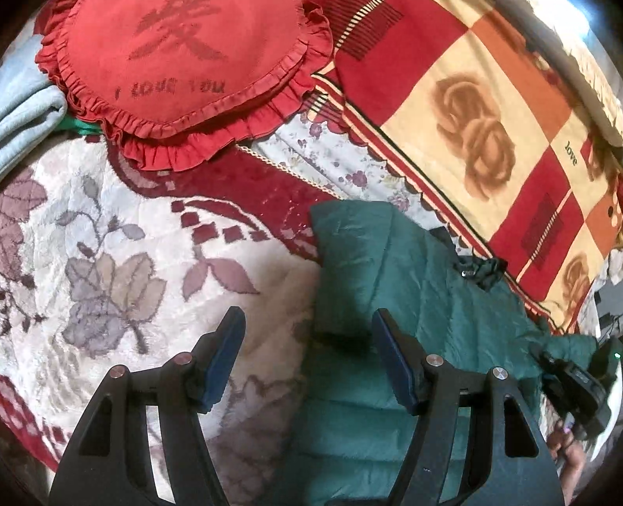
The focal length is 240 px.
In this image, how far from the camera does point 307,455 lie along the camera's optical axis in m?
0.126

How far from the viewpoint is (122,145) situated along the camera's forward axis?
204 millimetres

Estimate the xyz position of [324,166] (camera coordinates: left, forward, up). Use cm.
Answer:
(-2.0, 33.7, 12.6)

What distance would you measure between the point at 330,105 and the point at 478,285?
36.2 centimetres

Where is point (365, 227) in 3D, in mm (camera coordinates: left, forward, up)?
(-57, 246, 26)

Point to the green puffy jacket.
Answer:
(408,280)

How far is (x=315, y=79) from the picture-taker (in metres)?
0.283

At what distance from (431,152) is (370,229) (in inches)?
7.24

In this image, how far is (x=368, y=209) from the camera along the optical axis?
270mm

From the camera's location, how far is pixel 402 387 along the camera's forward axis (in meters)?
0.073

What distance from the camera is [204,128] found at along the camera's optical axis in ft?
0.859

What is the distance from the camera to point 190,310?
193 millimetres

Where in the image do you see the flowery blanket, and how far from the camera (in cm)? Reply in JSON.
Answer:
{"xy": [114, 280], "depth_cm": 18.1}

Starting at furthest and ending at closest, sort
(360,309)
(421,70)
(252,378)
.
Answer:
(421,70)
(360,309)
(252,378)

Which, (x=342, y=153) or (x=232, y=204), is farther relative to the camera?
(x=342, y=153)

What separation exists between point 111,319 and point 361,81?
407mm

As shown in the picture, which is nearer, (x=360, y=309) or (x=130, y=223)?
(x=360, y=309)

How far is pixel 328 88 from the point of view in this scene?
0.942 ft

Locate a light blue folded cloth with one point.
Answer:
[24,112]

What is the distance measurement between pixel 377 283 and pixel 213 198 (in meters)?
0.216
